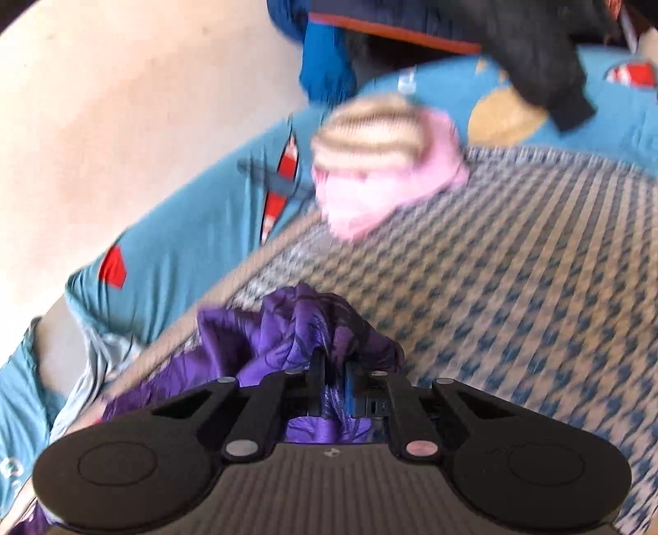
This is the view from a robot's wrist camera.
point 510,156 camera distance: 36.3 cm
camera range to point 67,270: 38.0 cm
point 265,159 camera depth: 47.3 cm
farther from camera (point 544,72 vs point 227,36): point 227,36
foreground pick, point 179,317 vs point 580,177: point 580,177
